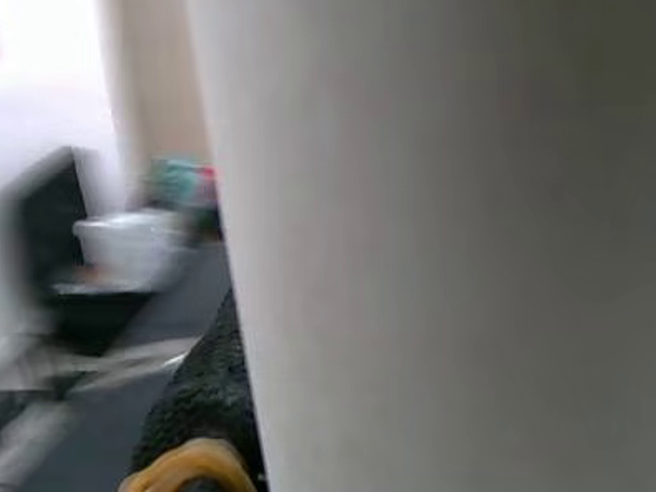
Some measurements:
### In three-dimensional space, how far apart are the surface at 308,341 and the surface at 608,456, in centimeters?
2.8 cm

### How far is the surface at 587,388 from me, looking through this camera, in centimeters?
5.4 cm

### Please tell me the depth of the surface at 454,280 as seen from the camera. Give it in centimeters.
5.3 cm

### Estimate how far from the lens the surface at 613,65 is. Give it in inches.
1.8 in

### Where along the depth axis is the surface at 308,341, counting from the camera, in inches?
2.4 in

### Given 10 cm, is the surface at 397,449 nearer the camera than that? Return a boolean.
true

